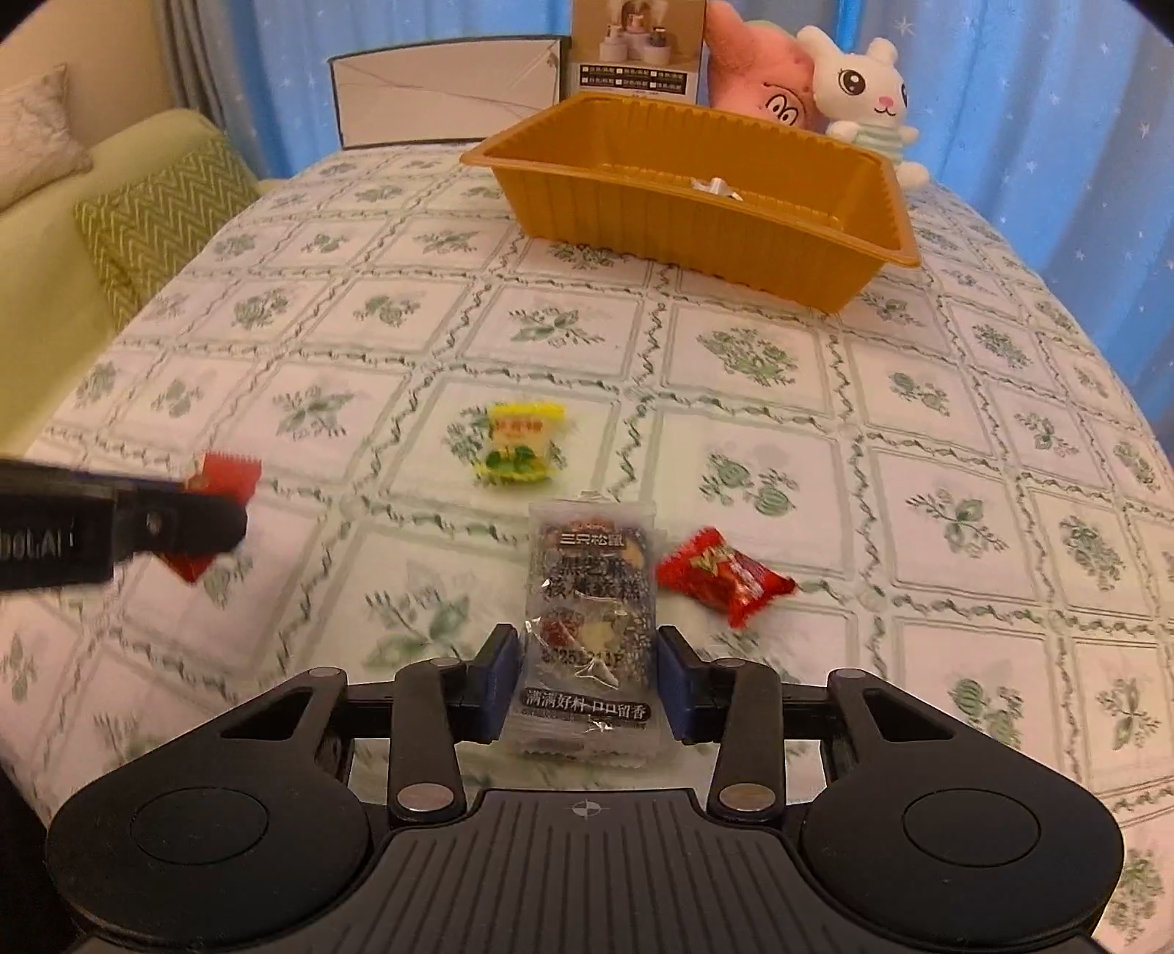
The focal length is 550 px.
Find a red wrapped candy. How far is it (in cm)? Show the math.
Location: (723, 577)
Opposite edges: (675, 550), (764, 608)
Size in the image = √((764 - 675)² + (608 - 550)²) = 106 px
True size ≈ 3.6 cm
Distance from the camera = focal length × true size / size in the image = 550 × 3.6 / 106 = 18.7 cm
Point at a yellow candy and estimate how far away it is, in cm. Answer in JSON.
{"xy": [521, 439], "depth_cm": 21.3}
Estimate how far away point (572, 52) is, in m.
0.420
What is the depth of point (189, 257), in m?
0.831
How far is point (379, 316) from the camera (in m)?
0.284
